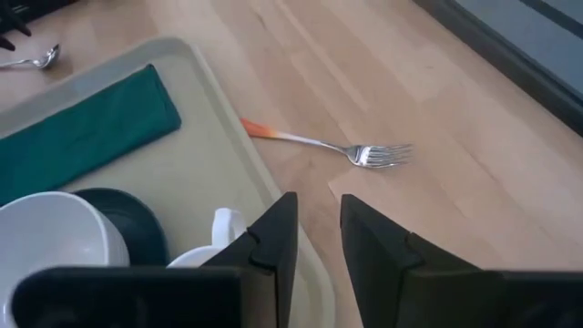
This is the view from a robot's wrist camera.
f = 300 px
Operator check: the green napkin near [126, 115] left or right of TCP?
left
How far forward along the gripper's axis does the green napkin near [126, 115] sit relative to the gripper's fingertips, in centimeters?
28.7 centimeters
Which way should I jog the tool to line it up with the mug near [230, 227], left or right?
left
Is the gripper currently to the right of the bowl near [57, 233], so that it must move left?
yep
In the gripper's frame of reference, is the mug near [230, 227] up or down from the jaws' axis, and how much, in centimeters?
6.8 centimeters down
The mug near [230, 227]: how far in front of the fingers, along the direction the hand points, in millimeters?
97 millimeters
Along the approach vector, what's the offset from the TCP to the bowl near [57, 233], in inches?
5.7 inches
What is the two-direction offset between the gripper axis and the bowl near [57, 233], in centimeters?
23.6 centimeters to the left, 10.6 centimeters down
